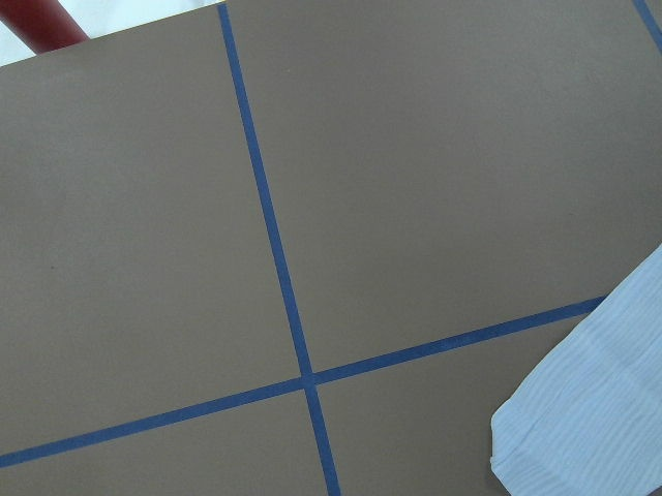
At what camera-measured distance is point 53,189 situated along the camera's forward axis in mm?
469

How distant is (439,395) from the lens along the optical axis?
1.288 ft

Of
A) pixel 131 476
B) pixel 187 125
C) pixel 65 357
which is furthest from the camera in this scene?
pixel 187 125

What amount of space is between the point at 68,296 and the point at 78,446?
13.2 cm

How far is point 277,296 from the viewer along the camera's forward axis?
0.424 metres

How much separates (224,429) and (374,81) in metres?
0.347

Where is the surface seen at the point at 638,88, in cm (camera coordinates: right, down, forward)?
(28.5, -15.1, 44.3)

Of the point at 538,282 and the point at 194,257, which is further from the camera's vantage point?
the point at 194,257

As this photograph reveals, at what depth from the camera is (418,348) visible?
40.3 cm

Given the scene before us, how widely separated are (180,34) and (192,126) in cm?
11.0

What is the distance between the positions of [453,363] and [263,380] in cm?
16.0

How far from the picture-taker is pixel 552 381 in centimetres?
38.7

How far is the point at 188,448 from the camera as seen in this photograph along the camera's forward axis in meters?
0.398

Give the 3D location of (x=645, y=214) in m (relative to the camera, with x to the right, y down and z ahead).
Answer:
(0.271, -0.031, 0.414)

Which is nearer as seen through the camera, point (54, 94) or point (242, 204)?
point (242, 204)

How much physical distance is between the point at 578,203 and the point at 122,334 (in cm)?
41.9

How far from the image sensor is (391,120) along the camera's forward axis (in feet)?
1.499

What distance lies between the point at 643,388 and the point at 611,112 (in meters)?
0.244

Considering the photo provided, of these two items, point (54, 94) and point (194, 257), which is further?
point (54, 94)

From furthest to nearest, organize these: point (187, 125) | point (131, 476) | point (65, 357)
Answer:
1. point (187, 125)
2. point (65, 357)
3. point (131, 476)

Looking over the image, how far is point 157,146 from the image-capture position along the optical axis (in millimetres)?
472

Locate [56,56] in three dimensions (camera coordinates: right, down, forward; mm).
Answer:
(-292, -207, 509)

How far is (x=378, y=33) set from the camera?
48.2cm
